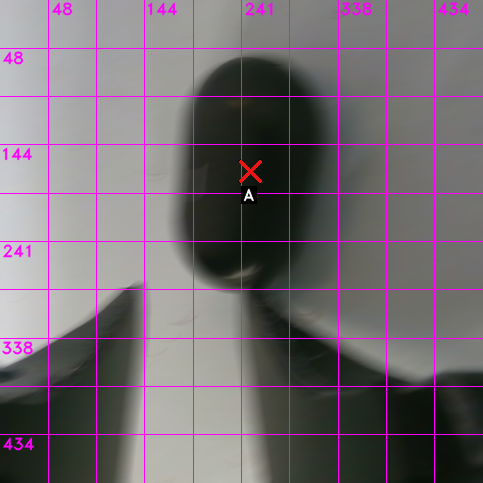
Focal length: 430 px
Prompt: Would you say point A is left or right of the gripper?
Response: Right

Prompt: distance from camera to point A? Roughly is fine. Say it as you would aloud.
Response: One hundred nine millimetres

